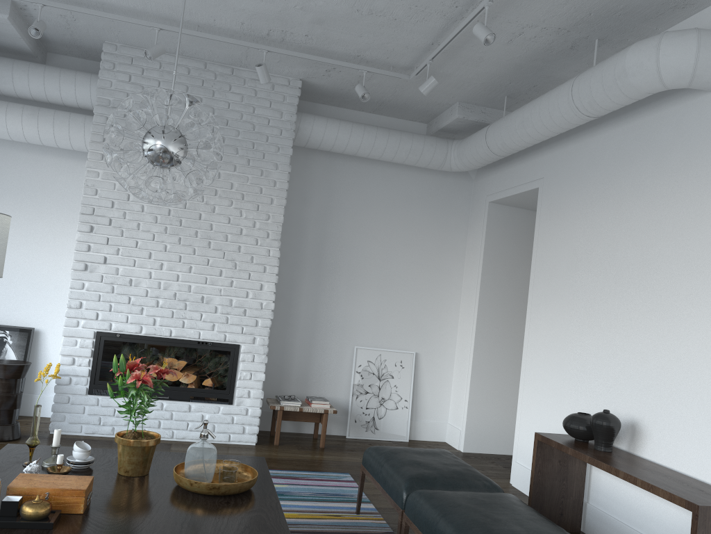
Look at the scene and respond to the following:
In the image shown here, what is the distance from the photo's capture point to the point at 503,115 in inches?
209

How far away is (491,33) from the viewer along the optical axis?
356 centimetres

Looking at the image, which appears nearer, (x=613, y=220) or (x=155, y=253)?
(x=613, y=220)

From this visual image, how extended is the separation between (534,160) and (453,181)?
4.10ft

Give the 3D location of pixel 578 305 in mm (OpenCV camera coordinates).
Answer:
(1589, 275, 4398)

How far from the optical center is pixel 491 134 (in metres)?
5.13

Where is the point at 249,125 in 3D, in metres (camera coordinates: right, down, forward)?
(-0.92, -1.23, 5.34)

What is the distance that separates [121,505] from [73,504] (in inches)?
7.9

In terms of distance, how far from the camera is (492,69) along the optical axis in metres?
4.77

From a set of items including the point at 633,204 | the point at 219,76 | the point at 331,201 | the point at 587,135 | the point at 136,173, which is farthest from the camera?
the point at 331,201

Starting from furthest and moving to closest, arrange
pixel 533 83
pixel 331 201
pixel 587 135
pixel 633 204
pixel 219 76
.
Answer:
pixel 331 201 → pixel 219 76 → pixel 533 83 → pixel 587 135 → pixel 633 204

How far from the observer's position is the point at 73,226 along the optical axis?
5.53 metres

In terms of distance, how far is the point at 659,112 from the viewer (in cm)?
382

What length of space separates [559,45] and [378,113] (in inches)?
90.4

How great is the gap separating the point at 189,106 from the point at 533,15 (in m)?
2.28

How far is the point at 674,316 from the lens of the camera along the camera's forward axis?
3.49 metres

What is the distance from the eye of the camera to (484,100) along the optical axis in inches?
216

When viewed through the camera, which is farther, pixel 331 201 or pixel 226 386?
pixel 331 201

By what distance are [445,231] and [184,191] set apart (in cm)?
267

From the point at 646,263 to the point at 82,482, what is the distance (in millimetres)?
3271

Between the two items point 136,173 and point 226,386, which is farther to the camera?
point 226,386

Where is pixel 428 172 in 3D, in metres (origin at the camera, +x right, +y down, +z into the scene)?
(0.75, -0.97, 6.35)

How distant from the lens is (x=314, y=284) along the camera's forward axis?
238 inches
